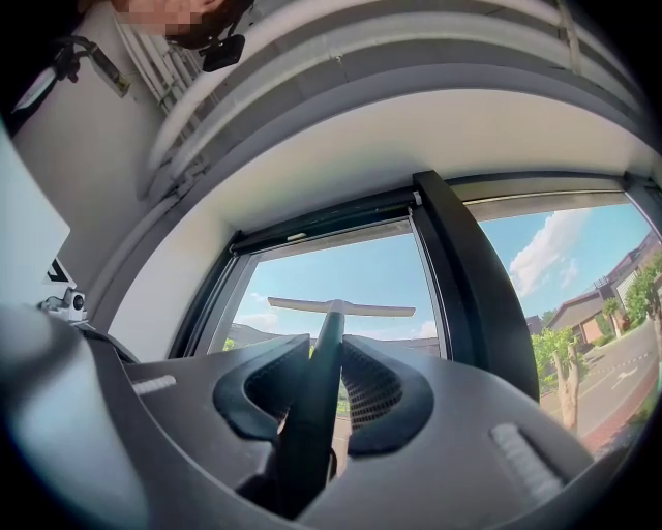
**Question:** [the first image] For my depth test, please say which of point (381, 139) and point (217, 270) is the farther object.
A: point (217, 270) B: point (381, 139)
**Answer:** A

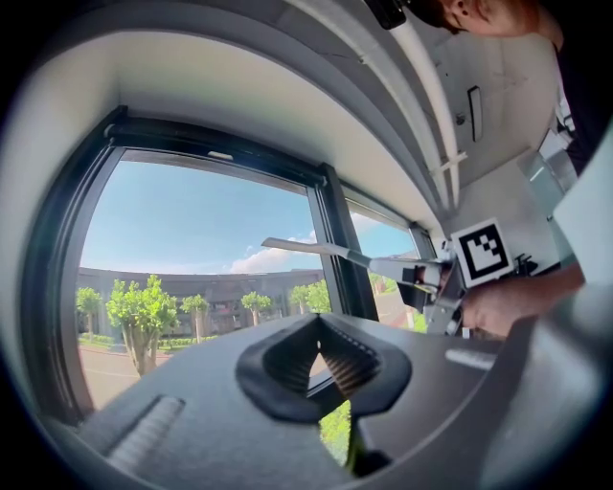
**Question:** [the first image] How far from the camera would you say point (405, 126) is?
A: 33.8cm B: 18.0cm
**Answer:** A

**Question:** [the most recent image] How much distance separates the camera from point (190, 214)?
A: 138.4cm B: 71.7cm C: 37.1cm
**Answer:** C

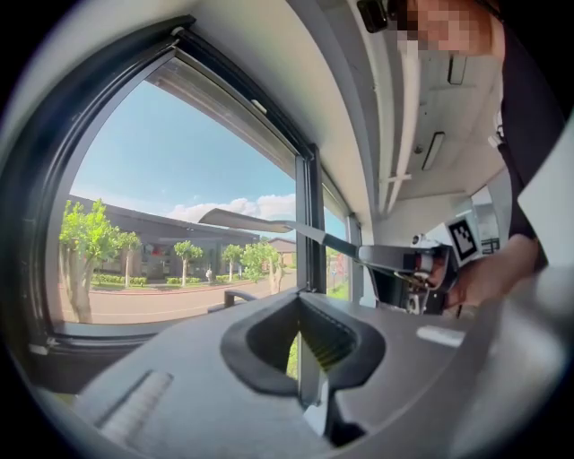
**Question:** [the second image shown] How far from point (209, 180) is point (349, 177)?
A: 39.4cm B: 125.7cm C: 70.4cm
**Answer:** C

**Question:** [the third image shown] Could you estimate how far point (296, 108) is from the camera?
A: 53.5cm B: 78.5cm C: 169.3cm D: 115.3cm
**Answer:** A

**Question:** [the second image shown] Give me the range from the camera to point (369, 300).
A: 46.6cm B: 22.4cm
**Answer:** A

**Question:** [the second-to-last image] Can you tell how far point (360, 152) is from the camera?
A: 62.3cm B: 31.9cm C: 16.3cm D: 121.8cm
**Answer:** A

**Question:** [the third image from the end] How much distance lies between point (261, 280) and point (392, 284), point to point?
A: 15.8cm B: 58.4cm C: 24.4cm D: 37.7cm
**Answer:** B

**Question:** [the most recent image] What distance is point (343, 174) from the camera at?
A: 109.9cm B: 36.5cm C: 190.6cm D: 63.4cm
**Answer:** A

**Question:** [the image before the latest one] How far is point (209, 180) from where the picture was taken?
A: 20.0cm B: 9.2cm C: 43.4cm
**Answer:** C

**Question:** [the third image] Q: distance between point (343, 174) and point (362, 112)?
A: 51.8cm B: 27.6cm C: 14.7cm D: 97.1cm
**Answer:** A

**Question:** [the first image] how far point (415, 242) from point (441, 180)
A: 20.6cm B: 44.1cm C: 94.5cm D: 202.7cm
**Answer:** A

